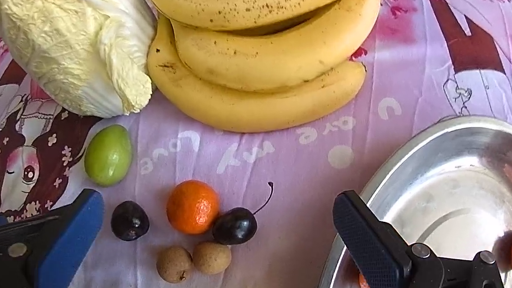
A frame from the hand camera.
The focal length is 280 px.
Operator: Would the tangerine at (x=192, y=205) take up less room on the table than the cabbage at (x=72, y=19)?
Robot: yes
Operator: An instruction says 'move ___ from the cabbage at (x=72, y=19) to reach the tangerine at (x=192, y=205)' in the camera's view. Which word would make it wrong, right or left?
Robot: left
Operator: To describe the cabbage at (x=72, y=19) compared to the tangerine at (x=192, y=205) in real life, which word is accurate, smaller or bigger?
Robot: bigger
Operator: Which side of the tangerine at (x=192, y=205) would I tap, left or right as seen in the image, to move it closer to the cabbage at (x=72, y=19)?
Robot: right
